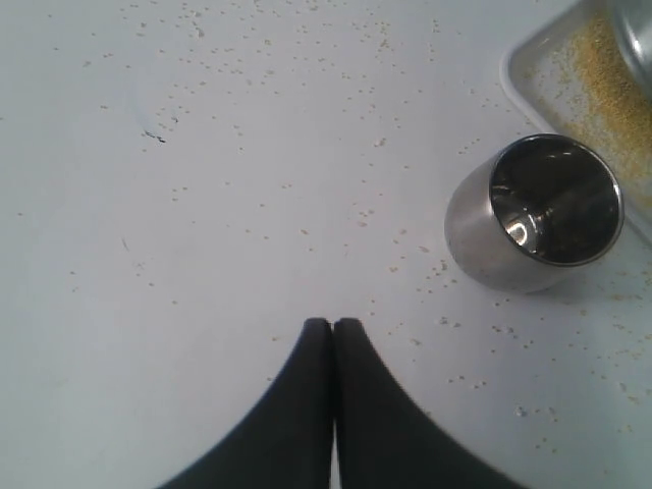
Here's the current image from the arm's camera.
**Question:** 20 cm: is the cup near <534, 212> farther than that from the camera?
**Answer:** Yes.

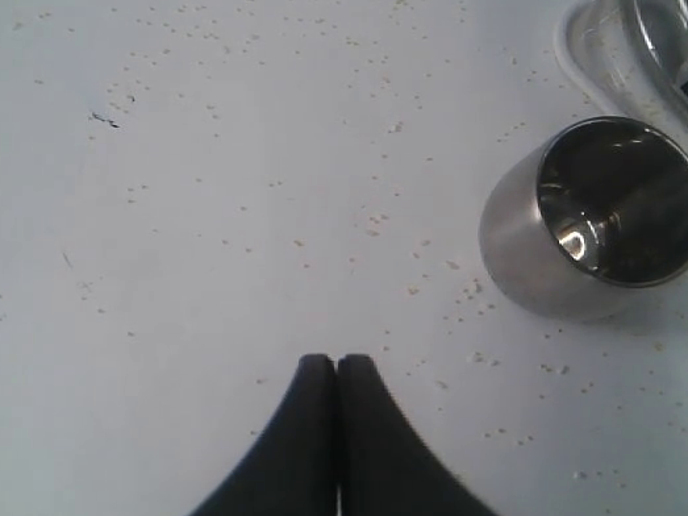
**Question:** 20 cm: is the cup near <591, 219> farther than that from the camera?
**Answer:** Yes.

